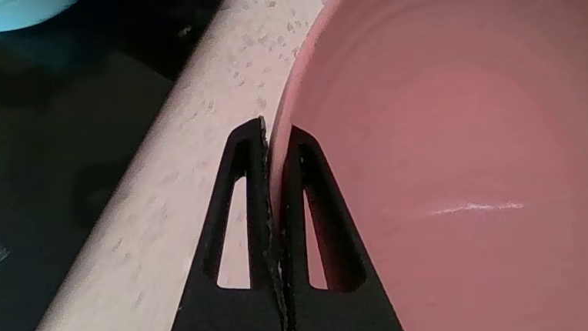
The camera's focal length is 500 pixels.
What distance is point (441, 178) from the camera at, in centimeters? about 20.8 centimeters
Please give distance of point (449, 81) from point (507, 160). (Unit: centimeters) about 4.4 centimeters
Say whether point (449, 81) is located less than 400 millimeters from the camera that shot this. yes
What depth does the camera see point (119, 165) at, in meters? about 0.206 meters
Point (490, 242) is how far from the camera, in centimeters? about 21.8 centimeters
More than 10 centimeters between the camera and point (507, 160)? yes
